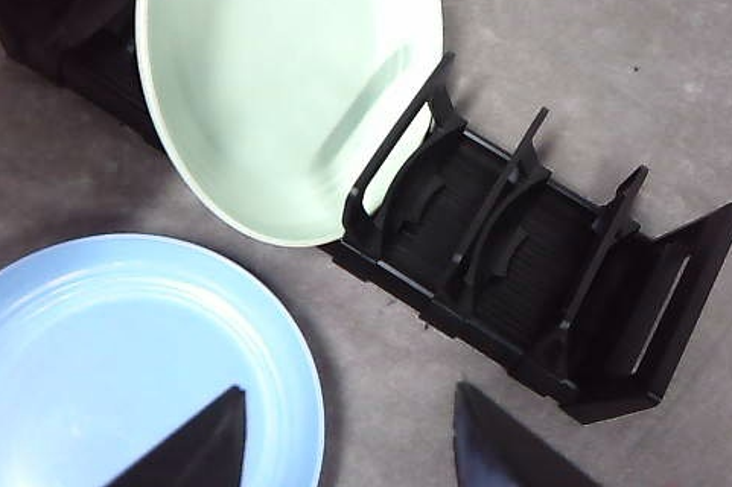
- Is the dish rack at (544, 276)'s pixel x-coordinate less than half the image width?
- no
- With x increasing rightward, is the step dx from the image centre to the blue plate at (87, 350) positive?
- no
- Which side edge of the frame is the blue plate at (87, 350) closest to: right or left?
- left
